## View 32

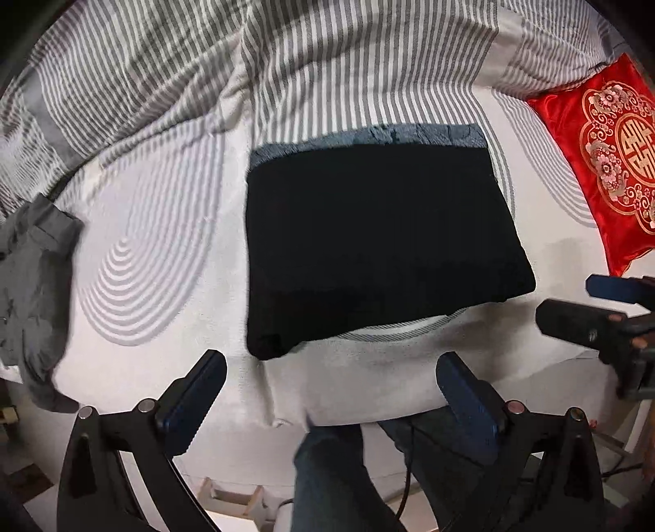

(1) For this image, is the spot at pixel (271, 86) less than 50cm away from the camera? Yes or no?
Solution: Yes.
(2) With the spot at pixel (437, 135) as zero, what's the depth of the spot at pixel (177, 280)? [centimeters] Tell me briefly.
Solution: Something like 6.6cm.
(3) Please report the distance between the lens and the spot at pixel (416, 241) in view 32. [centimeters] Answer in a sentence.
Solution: I'd say 20.1cm.
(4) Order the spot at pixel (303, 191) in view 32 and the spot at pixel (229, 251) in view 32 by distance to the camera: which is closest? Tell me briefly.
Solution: Should be the spot at pixel (303, 191) in view 32.
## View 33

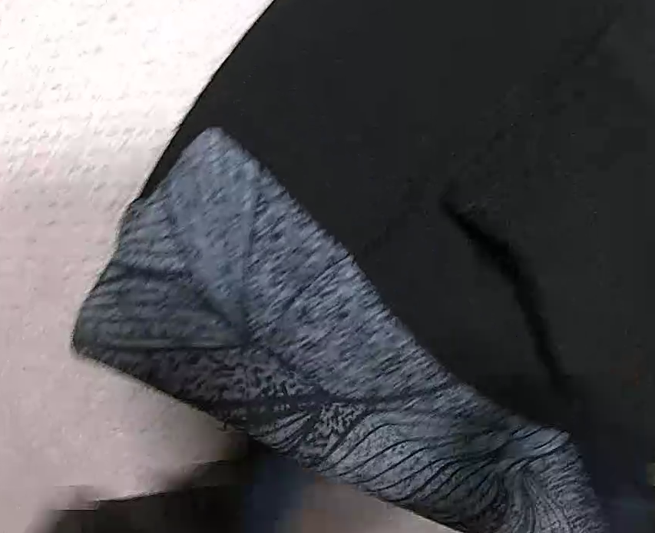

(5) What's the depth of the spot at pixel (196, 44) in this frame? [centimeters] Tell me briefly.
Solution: Somewhere near 11.5cm.
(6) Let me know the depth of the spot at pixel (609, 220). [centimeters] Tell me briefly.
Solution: Roughly 18.1cm from the viewpoint.
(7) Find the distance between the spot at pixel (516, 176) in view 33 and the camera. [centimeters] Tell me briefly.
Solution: Estimated at 16.9cm.
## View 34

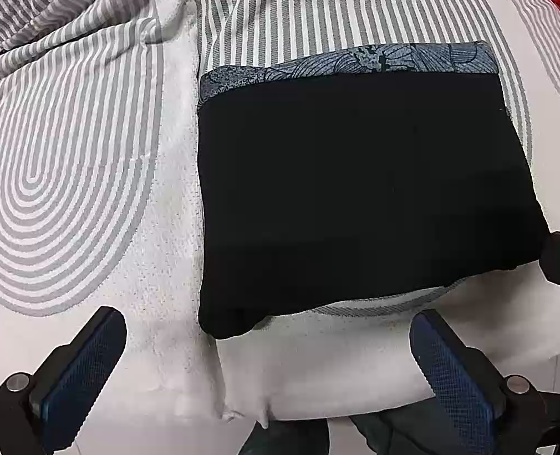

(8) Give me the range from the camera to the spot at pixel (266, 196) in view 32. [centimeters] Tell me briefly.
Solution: Roughly 22.2cm.
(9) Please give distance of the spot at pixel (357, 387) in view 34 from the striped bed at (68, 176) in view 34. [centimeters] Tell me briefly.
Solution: Somewhere around 37.0cm.
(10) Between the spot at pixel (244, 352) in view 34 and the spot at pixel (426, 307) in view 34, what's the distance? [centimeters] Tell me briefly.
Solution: Roughly 17.6cm.
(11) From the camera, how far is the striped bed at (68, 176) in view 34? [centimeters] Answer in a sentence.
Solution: The depth is 31.2cm.
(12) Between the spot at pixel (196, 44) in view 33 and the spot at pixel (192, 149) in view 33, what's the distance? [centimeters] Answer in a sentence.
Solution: I get 3.9cm.
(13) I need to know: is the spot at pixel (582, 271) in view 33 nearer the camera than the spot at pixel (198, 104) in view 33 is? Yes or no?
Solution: No.
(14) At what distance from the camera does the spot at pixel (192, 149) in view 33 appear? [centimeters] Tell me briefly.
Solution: 9.8cm or so.
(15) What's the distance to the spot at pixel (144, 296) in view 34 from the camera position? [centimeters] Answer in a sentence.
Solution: The spot at pixel (144, 296) in view 34 sits about 30.5cm away.
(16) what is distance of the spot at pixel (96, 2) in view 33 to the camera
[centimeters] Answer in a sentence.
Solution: Its depth is about 10.9cm.
